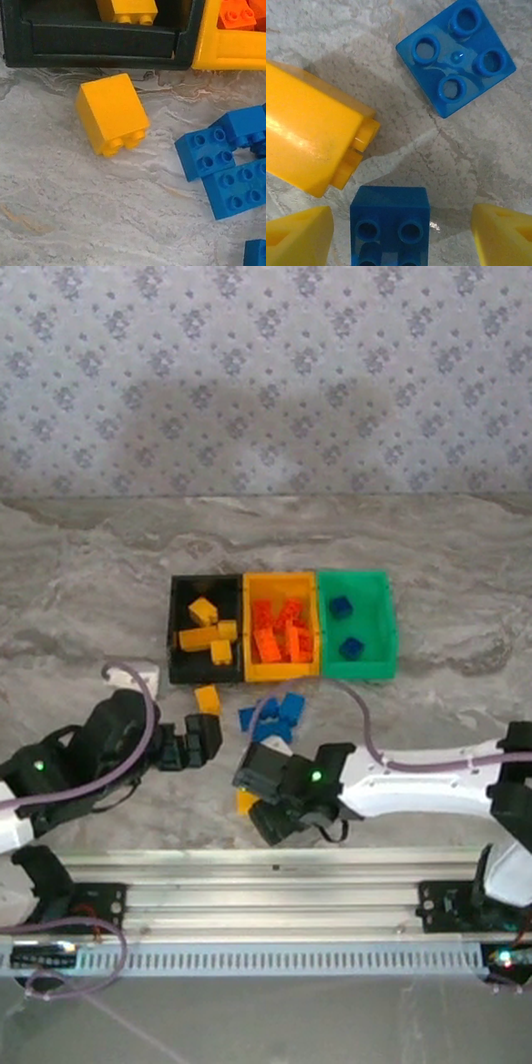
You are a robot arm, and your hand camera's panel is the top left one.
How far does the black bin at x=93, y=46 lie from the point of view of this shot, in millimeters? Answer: 229
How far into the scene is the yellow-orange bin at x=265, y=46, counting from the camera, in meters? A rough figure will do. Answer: 0.26
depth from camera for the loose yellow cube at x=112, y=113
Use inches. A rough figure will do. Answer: 9
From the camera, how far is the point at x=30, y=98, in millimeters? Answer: 245
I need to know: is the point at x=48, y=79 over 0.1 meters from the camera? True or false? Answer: True.
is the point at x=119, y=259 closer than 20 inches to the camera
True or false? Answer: True.
